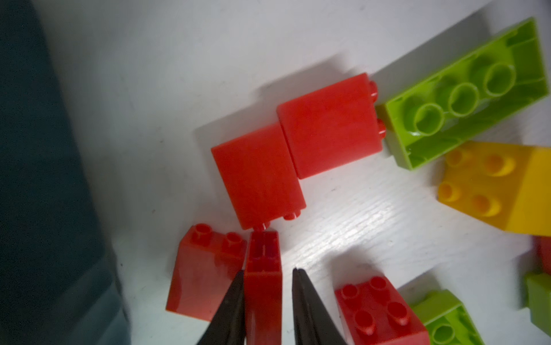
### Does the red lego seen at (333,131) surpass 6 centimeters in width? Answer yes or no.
No.

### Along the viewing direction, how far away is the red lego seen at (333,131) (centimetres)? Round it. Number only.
8

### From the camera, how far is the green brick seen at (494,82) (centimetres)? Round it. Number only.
8

